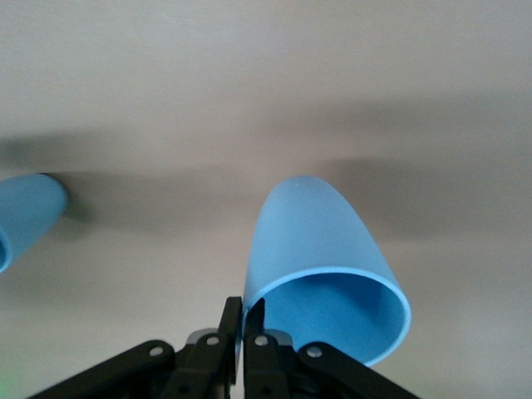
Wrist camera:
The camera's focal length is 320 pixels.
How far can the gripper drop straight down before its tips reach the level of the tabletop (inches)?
8.2
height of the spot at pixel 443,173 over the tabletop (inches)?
0.0
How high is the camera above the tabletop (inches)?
13.1
